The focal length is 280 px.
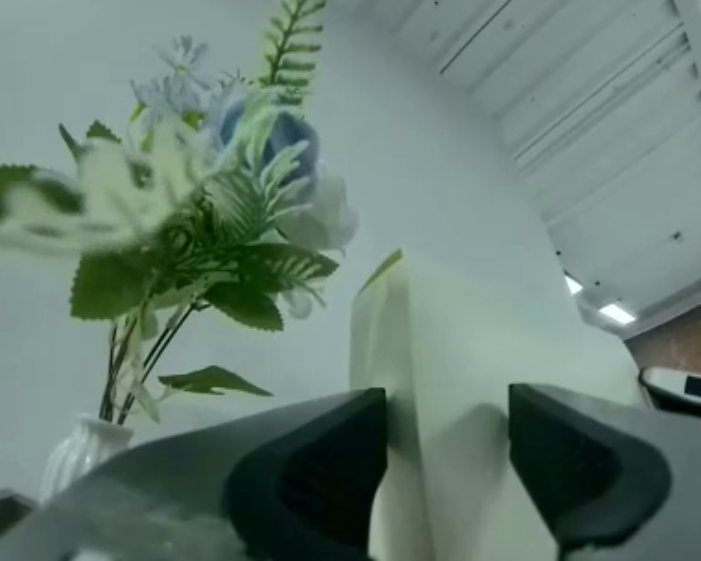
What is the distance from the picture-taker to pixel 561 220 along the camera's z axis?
178.6cm

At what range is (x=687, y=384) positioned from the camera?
5.44 inches

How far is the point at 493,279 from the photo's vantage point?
18.71 inches

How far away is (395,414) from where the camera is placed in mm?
97

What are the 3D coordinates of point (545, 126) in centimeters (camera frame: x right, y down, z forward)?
(108.4, -90.6, 119.0)

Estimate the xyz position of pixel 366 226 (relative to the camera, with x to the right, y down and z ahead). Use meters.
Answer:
(0.019, -0.073, 0.375)

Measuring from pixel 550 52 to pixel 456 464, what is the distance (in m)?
1.678

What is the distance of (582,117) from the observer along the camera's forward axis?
1.068 meters

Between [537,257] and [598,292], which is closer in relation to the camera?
[537,257]

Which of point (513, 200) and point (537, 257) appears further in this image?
point (513, 200)

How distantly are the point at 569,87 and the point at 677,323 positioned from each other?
4895mm

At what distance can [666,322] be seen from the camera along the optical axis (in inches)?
108.55

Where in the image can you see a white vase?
(72, 454)

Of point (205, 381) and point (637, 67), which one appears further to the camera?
point (637, 67)

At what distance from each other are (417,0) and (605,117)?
1.296 meters

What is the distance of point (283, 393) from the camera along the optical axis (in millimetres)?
239

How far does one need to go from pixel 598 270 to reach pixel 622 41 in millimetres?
2511

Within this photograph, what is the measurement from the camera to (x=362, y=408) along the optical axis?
83 mm
